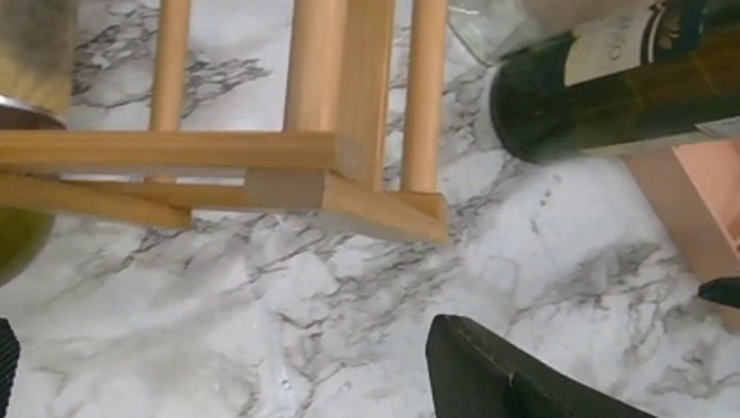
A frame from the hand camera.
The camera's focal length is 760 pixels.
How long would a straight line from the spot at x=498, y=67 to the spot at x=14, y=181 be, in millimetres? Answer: Close to 347 mm.
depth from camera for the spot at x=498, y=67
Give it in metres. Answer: The spot at x=498, y=67 sits about 0.494 m away.
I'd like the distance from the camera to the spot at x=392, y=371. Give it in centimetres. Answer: Close to 44.8 cm.
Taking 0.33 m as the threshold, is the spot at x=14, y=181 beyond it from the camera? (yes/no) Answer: No
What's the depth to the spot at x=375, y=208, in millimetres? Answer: The spot at x=375, y=208 sits about 199 mm away.
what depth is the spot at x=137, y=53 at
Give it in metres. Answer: 0.382 m.
